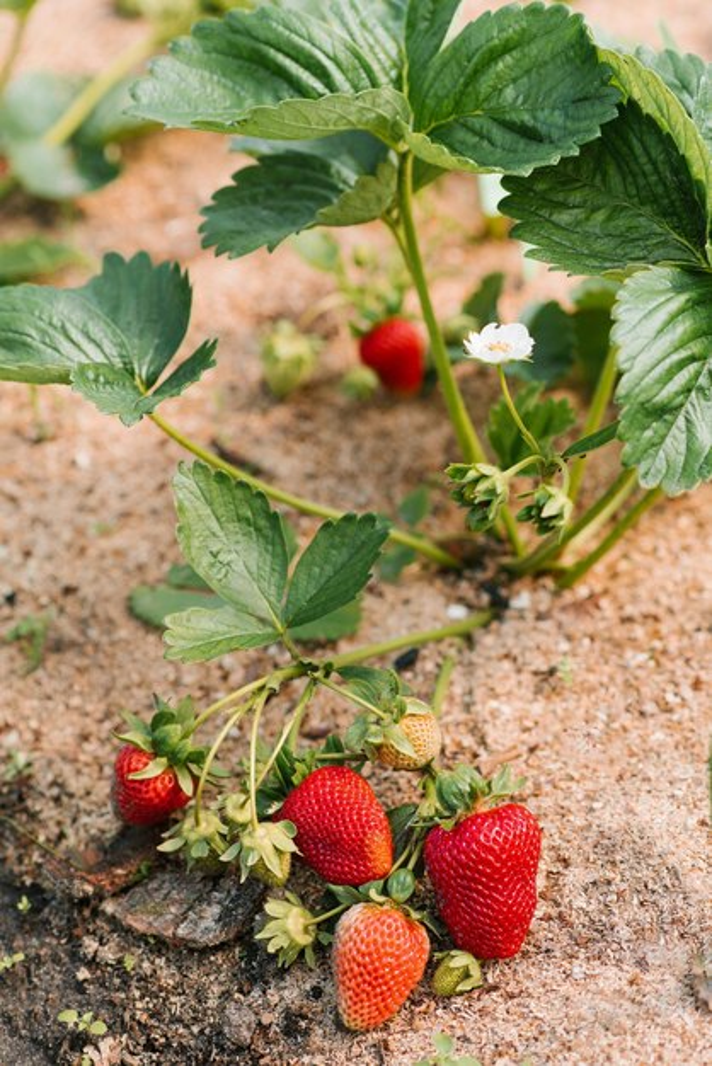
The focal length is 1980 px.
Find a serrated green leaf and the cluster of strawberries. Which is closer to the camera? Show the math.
Serrated green leaf: at (295, 200), depth ≈ 56.3 cm
Cluster of strawberries: at (373, 864), depth ≈ 50.2 cm
Depths: 50.2 < 56.3
Closer: cluster of strawberries
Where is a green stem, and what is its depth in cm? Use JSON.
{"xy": [298, 499], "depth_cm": 58.4}
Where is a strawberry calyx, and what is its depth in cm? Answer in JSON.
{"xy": [169, 743], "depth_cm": 51.4}
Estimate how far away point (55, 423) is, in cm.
69.5
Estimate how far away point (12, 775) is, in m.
0.57
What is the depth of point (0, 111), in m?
0.79
